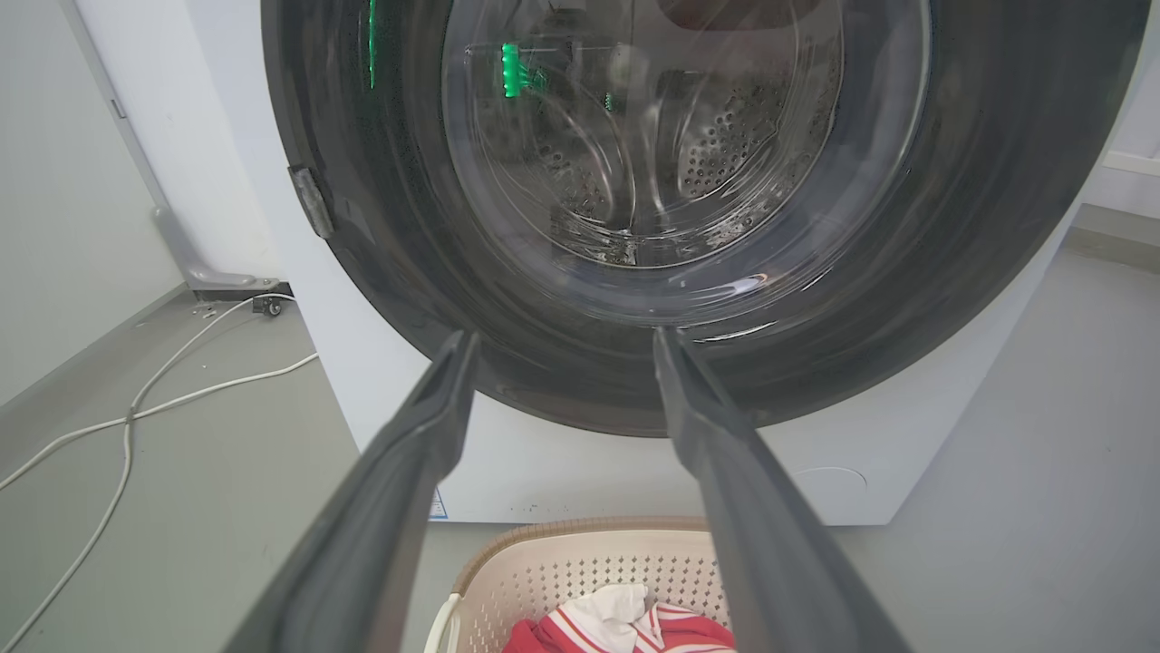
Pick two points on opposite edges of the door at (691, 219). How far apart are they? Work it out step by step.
True size ~ 48.3 cm
Edge pixels: (310, 219), (1058, 219)
Size in the image = 1058 - 310 = 748 px
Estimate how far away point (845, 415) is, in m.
0.422
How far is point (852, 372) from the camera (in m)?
0.337
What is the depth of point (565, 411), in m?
0.377
